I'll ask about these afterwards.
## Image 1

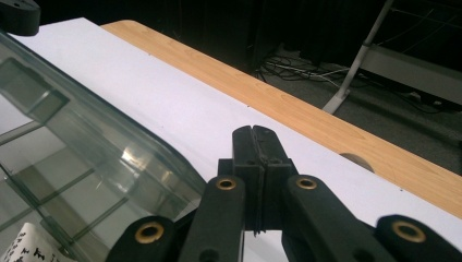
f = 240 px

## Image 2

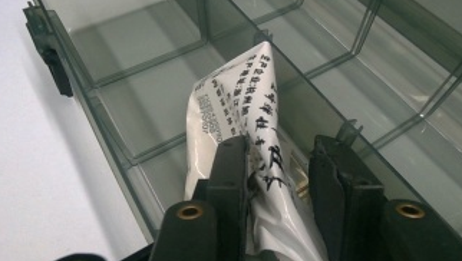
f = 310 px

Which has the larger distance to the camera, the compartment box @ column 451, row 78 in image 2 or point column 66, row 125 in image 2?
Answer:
point column 66, row 125 in image 2
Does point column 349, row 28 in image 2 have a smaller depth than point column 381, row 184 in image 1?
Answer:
yes
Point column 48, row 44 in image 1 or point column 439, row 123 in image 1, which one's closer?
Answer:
point column 48, row 44 in image 1
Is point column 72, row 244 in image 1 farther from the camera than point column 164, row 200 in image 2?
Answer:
yes
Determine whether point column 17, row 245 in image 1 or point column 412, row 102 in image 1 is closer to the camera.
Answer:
point column 17, row 245 in image 1
